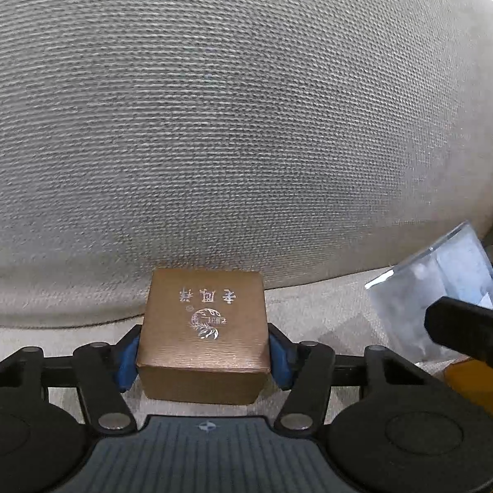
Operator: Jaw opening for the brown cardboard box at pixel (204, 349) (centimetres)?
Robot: Probably around 5.1 cm.
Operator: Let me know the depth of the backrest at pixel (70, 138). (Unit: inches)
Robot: It's roughly 4.1 in from the lens.
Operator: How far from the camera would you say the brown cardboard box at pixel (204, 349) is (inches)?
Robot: It's roughly 4.6 in from the lens.
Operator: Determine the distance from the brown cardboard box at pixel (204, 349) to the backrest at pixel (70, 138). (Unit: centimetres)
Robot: Around 9.7 cm.
